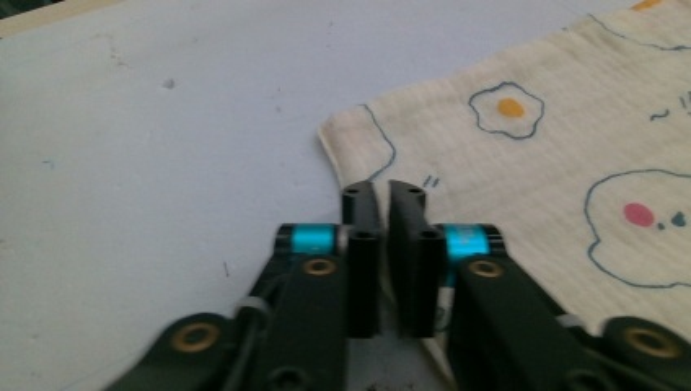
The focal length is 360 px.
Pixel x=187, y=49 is 0mm above the table.
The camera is 108mm above the table.
